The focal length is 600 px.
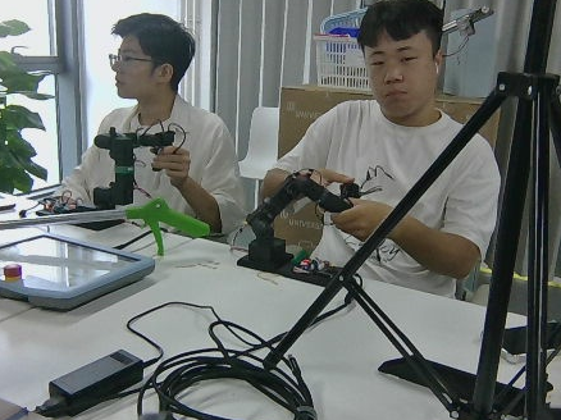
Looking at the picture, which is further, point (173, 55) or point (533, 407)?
point (173, 55)

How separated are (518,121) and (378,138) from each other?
915 mm

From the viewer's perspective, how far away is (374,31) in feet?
4.391

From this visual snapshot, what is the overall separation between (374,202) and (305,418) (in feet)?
2.488

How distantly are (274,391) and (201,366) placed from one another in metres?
0.103

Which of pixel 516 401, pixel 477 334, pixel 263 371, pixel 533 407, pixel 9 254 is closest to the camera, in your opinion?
pixel 533 407

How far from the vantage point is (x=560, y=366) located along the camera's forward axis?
2.797 feet

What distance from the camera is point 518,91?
55.5cm

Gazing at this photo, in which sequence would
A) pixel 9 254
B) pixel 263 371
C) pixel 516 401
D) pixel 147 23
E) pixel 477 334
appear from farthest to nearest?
pixel 147 23 > pixel 9 254 > pixel 477 334 > pixel 263 371 > pixel 516 401

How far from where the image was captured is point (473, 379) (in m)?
0.752

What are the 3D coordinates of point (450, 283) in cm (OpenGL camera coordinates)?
(42.4, -18.4, -147.2)

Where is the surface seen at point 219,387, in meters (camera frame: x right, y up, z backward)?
(-0.078, -0.229, -0.773)

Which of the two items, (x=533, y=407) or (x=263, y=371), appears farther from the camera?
(x=263, y=371)

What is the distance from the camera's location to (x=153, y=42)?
1.656 m

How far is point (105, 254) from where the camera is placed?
1125 mm

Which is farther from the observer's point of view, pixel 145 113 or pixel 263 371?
pixel 145 113

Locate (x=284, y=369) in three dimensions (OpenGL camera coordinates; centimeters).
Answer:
(0.6, -21.5, -80.4)

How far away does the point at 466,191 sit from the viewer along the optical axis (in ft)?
4.701

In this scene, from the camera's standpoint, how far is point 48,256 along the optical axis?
1099 mm

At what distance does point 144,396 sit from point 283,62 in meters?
2.992

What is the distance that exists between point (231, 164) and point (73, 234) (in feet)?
1.879

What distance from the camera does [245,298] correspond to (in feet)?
3.388

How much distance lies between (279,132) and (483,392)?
6.852ft
